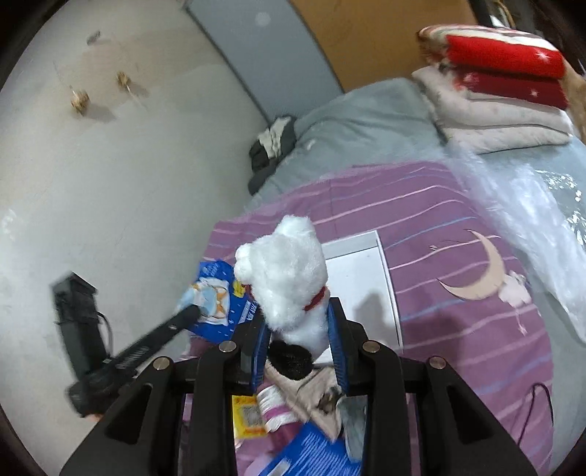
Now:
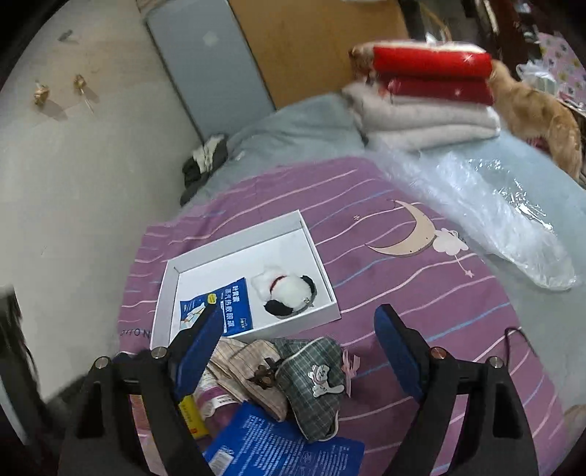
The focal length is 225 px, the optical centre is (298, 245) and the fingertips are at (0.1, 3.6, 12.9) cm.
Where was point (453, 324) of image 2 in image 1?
[493, 381]
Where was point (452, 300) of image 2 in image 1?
[500, 357]
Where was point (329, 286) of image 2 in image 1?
[396, 317]
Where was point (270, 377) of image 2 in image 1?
[331, 405]
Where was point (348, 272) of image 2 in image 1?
[417, 307]
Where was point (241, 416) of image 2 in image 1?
[302, 435]
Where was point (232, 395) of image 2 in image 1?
[296, 415]
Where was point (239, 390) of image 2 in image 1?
[303, 413]
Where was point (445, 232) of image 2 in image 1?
[512, 277]
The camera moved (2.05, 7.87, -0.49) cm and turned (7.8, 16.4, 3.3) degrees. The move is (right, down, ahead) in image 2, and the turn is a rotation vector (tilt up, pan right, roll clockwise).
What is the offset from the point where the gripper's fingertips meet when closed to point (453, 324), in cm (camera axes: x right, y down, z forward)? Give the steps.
Same point in image 1: (493, 381)
Lens distortion: too large to triangulate
Depth ≈ 17.4 cm
Right of the camera ≈ 15.4 cm
Down from the camera ≈ 7.8 cm
From the fingertips = (right, down, depth) - fingertips = (15.4, 7.8, 17.4) - (0.1, 3.6, 12.9) = (15.3, 4.2, 4.5) cm
Between the fingers? no
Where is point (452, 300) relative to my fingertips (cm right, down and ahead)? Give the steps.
Same point in image 1: (500, 357)
Lens distortion: too large to triangulate
Depth ≈ 19.4 cm
Right of the camera ≈ 16.5 cm
Down from the camera ≈ 5.9 cm
From the fingertips = (right, down, depth) - fingertips = (16.5, 5.9, 19.4) - (0.1, 3.6, 12.9) = (16.4, 2.3, 6.5) cm
Between the fingers? no
